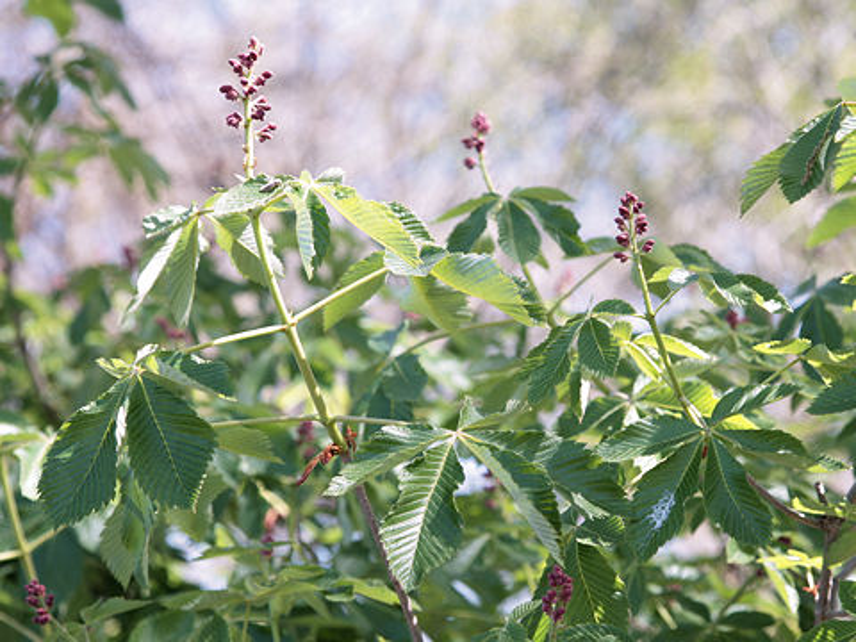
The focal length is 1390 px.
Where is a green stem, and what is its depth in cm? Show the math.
Location: (295, 337)
Opposite edges: (254, 213), (339, 446)
Size in the image = √((339 - 254)² + (446 - 213)²) = 248 px
Physical size ≈ 16.4 cm
Distance = focal length × physical size / size in the image = 1390 × 16.4 / 248 = 91.9 cm
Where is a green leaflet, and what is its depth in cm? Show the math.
Location: (425, 516)
Opposite edges: (405, 587), (446, 441)
Size in the image = √((446 - 405)² + (587 - 441)²) = 152 px
Physical size ≈ 9.1 cm
Distance = focal length × physical size / size in the image = 1390 × 9.1 / 152 = 83.2 cm
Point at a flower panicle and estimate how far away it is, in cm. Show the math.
Location: (248, 90)
Opposite edges: (250, 38), (259, 141)
Size in the image = √((259 - 250)² + (141 - 38)²) = 103 px
Physical size ≈ 6.9 cm
Distance = focal length × physical size / size in the image = 1390 × 6.9 / 103 = 93.1 cm
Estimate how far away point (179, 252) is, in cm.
95.4
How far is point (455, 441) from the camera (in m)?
0.884
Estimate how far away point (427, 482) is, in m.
0.849
